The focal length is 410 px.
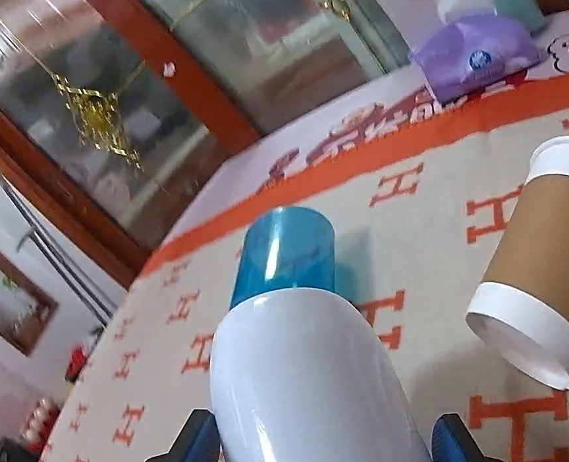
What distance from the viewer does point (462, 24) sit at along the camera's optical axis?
383 millimetres

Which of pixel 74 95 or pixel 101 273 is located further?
pixel 101 273

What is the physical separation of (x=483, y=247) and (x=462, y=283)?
29 millimetres

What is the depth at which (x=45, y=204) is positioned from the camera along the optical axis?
121.5 centimetres

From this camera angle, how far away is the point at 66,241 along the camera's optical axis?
1.355 m

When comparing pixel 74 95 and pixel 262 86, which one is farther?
pixel 74 95

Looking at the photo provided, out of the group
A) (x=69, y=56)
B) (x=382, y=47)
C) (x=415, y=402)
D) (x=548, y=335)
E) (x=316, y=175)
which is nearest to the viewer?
(x=548, y=335)

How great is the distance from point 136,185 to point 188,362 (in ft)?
4.370

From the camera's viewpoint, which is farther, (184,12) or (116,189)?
(116,189)

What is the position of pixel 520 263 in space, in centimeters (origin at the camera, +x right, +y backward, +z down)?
(8.2, -12.4, 0.8)

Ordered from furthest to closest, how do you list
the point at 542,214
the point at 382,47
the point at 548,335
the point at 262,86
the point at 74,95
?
1. the point at 74,95
2. the point at 262,86
3. the point at 382,47
4. the point at 542,214
5. the point at 548,335

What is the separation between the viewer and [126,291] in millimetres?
1484

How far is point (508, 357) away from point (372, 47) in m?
0.687

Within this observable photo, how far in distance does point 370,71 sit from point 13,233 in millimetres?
1468

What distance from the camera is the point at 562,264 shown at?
11.3 centimetres

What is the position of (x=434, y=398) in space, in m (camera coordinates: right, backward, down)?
(0.070, -0.166, 0.076)

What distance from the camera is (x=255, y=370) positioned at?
98mm

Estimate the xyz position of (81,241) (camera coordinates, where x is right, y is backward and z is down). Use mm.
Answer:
(-716, -1301, 3)

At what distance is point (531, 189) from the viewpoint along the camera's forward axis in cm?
14.2

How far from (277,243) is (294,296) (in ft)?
0.499

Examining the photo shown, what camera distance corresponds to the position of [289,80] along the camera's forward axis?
0.794 meters

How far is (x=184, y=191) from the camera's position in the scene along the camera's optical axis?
70.29 inches

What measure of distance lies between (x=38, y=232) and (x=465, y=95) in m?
1.433
